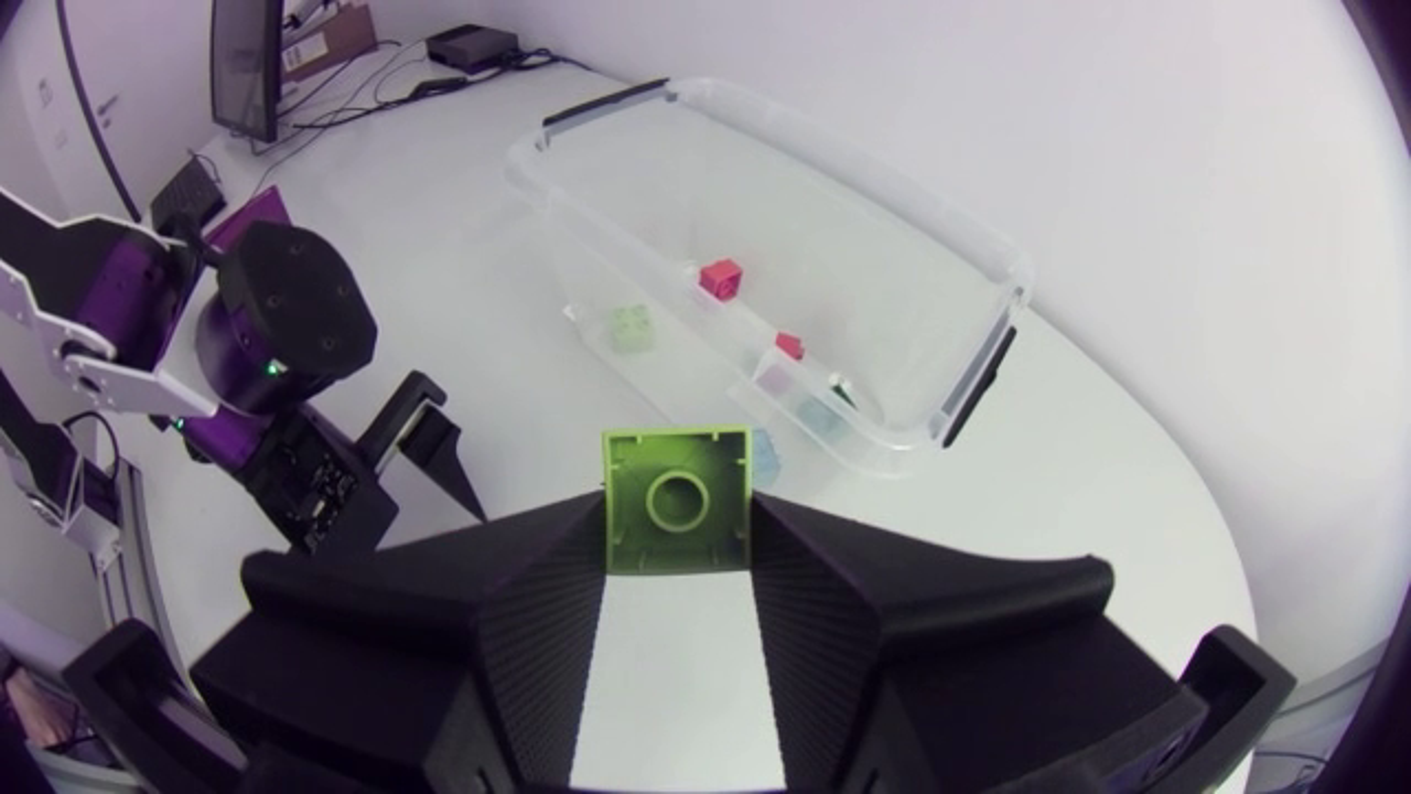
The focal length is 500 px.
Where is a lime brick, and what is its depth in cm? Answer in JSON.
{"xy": [677, 490], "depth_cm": 10.1}
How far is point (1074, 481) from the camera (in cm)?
34.8
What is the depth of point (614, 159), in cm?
33.5
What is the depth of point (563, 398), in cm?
37.8
